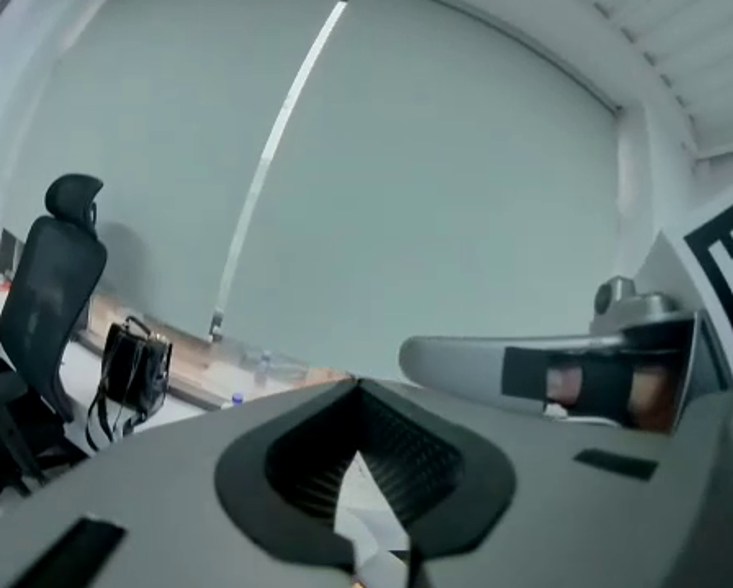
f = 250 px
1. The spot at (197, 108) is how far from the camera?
About 66.0 cm.
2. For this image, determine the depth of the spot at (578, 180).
About 91.8 cm.
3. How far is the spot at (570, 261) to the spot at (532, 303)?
About 30.4 cm.
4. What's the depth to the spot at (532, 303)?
About 93.7 cm.
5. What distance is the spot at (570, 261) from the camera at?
About 95.2 cm.
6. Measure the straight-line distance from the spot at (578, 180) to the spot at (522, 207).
About 43.9 cm.
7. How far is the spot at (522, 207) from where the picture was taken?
About 88.1 cm.
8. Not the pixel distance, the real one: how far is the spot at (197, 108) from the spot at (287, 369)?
About 118.9 cm.
